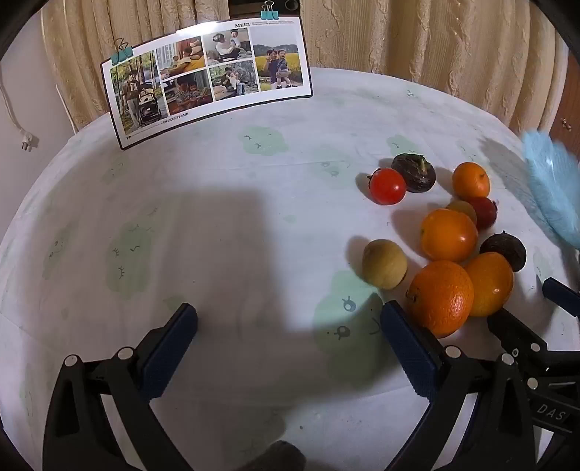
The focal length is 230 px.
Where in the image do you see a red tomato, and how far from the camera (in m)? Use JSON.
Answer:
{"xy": [388, 186], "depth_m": 0.150}

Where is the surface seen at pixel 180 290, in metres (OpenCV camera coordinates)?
(-0.064, 0.032, 0.121)

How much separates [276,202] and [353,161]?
85 mm

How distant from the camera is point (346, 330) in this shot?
10.6cm

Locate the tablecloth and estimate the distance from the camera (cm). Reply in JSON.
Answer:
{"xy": [217, 218], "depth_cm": 15.3}

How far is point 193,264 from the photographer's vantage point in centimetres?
13.1

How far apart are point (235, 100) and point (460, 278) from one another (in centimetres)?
31.9

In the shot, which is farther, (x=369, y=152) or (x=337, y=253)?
(x=369, y=152)

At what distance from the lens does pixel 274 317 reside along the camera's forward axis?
0.366ft

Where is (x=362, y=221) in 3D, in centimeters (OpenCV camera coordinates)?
(4.9, -1.0, 15.0)

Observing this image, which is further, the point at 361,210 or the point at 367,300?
the point at 361,210

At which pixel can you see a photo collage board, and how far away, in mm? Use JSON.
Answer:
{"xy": [210, 78], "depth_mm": 238}

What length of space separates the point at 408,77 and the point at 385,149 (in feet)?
1.721

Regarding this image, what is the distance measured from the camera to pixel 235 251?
13.7 centimetres

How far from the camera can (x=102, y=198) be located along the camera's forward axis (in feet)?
0.582

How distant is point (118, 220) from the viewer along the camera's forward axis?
15.7cm

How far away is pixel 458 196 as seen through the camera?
6.59 inches

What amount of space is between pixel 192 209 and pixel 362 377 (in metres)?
0.157

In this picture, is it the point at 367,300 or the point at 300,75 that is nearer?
the point at 367,300

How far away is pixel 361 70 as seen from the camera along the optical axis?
48.1 cm
